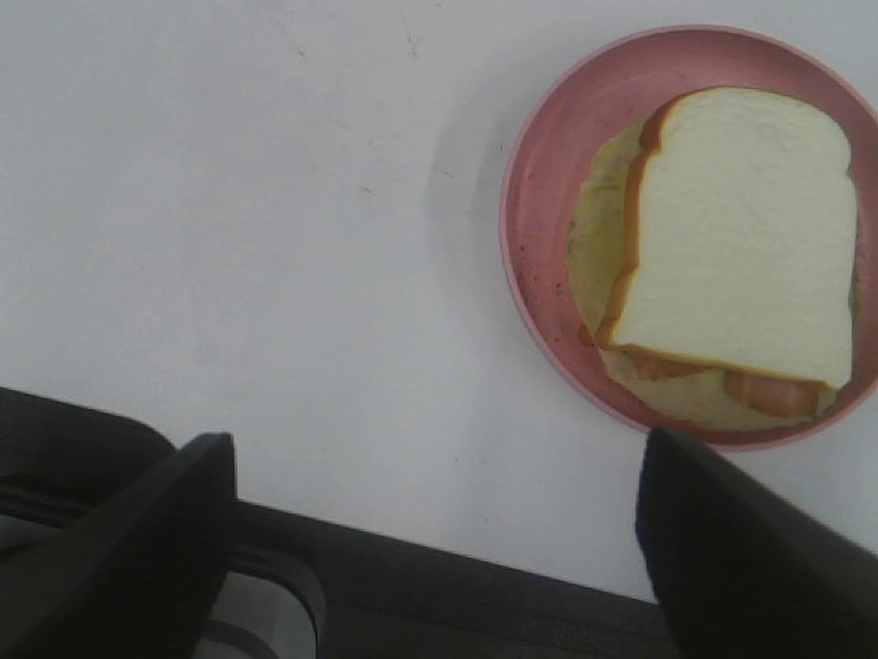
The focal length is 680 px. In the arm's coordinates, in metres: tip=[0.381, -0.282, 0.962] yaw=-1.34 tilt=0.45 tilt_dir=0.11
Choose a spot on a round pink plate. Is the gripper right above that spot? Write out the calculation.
Round pink plate: pixel (620, 83)
Spot straight below the gripper: (401, 403)
Error right in the image: about 0.113 m
Error up in the image: about 0.165 m
Image right, in the arm's axes = (cos(yaw), sin(yaw)) = (cos(-1.34), sin(-1.34)) = (0.229, -0.973)
Image up, in the arm's axes = (-sin(yaw), cos(yaw)) = (0.973, 0.229)
Move = error right * image right + error up * image up = 0.113 * (0.229, -0.973) + 0.165 * (0.973, 0.229) = (0.186, -0.072) m
New position = tip + move = (0.381, -0.282) + (0.186, -0.072) = (0.567, -0.354) m
Length of the move = sqrt(0.186^2 + (-0.072)^2) = 0.199 m
Lined up (within 0.02 m)? 0.199 >= 0.02, so no
